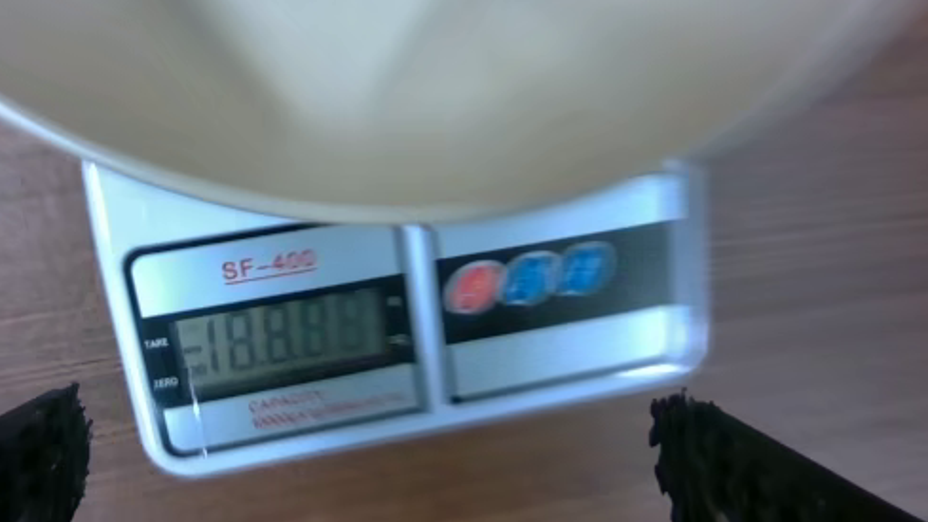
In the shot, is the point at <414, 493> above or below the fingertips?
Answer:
below
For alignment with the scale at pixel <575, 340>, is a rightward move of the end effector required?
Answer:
yes
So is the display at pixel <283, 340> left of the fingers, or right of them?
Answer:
left
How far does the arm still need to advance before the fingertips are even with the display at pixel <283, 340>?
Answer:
around 5.2 cm
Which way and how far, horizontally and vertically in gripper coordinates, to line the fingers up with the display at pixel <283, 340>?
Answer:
left by 2.5 cm, then down by 2.4 cm
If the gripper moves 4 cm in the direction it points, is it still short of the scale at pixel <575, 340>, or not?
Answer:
yes
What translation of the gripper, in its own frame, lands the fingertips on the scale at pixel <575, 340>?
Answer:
right by 5.1 cm, then down by 3.1 cm, then forward by 6.1 cm
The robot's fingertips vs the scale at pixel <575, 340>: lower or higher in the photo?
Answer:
lower
